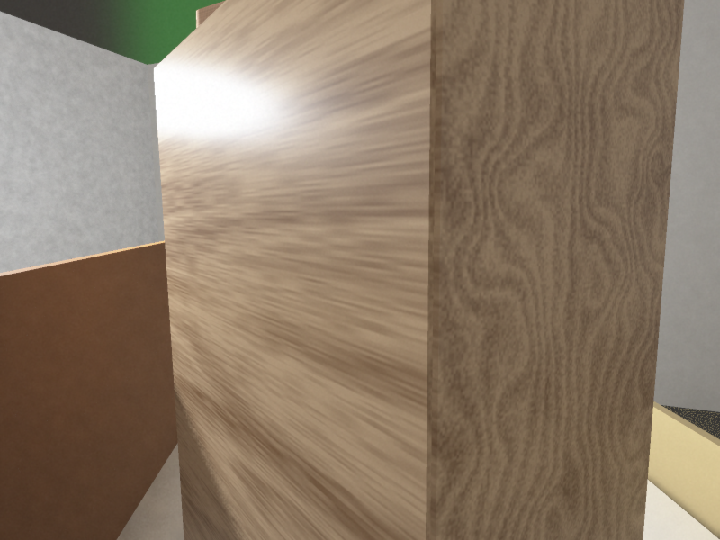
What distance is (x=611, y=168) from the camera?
12.16 inches

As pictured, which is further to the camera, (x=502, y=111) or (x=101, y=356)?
(x=101, y=356)

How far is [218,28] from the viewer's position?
1.264 feet

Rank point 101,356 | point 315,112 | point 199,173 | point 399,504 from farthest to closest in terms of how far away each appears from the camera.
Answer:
point 101,356 > point 199,173 > point 315,112 > point 399,504

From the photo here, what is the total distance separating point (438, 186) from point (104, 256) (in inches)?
29.13

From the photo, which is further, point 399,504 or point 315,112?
point 315,112

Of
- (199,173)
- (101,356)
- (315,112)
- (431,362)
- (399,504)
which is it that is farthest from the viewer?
(101,356)

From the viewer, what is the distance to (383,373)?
25.0 cm

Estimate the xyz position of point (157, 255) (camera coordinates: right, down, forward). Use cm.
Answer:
(-45.0, -3.3, 102.8)

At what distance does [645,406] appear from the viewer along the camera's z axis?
0.39 meters

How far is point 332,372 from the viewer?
0.955 ft

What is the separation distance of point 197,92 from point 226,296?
7.66 inches

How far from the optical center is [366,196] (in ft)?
0.82

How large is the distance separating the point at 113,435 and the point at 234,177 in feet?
2.11

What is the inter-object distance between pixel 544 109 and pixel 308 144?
0.455 ft

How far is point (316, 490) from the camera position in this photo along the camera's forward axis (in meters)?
0.32

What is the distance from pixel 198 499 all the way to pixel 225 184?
1.264 ft

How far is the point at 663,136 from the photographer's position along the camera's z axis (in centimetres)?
35.5

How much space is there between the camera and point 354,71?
24.8cm

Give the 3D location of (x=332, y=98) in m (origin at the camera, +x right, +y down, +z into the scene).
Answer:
(-0.016, -0.098, 0.266)

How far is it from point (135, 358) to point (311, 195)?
30.11 inches

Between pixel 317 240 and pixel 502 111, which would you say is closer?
pixel 502 111

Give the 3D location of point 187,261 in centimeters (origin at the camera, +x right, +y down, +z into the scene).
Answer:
(-18.8, -0.9, 50.5)
